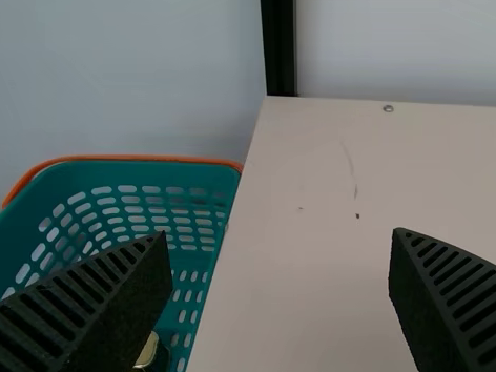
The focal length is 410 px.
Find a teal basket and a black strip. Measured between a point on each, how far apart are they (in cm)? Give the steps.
Teal basket: pixel (79, 208), depth: about 56.2 cm
Black strip: pixel (280, 77), depth: about 53.9 cm
Offset across the image: about 32.7 cm
Depth offset = 56.2 - 53.9 = 2.3 cm
Distance = sqrt(offset across the image^2 + depth offset^2) = sqrt(32.7^2 + 2.3^2) = 32.8 cm
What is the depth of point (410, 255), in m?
0.115
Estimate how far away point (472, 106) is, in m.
0.548
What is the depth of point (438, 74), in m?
0.559
